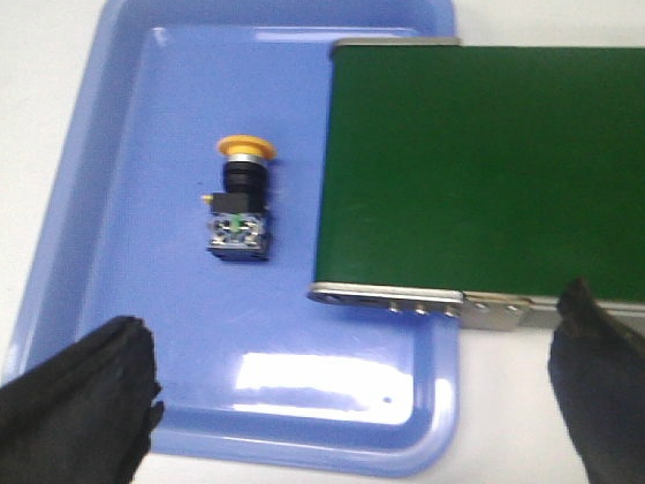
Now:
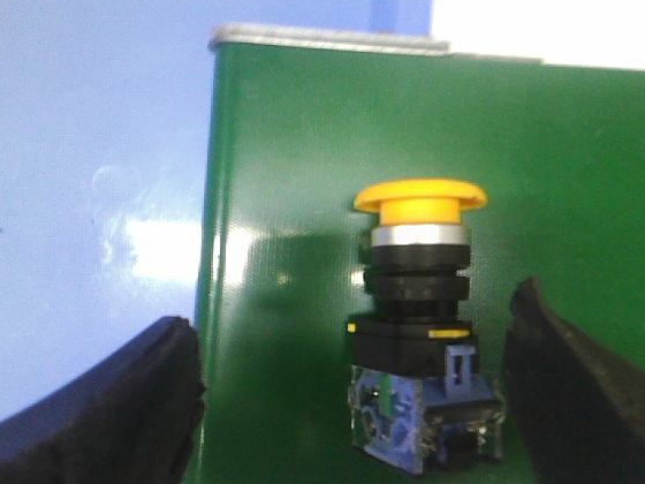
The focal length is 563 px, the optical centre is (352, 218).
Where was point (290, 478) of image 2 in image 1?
[373, 264]
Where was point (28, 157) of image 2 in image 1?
[218, 139]
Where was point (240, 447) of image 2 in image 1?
[343, 246]
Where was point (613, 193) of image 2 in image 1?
[569, 107]
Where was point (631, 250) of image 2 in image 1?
[584, 138]
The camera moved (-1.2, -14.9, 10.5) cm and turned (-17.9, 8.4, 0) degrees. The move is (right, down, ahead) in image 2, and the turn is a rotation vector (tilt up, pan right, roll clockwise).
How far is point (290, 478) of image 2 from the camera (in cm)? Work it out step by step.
Same point in image 1: (373, 264)
Lens distortion: small
Without the rotation = (373, 264) rotated by (17.9, -8.4, 0) degrees = (289, 85)
Shift in y = 85 − 478 = -393 px
Pixels from centre = 85 − 218 = -133 px
Depth = (focal length × move down − pixels from centre × move ahead) / shift = (563 × (-14.9) − (-133) × 10.5) / (-393) = (-8388.7 − (-1396.5)) / (-393) = -6992.2 / (-393) = 17.8 cm
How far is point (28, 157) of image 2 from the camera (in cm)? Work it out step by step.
Same point in image 1: (218, 139)
Lens distortion: small
Without the rotation = (218, 139) rotated by (17.9, -8.4, 0) degrees = (107, -65)
Shift in y = -65 − 157 = -222 px
Pixels from centre = -65 − 218 = -283 px
Depth = (focal length × move down − pixels from centre × move ahead) / shift = (563 × (-14.9) − (-283) × 10.5) / (-222) = (-8388.7 − (-2971.5)) / (-222) = -5417.2 / (-222) = 24.4 cm
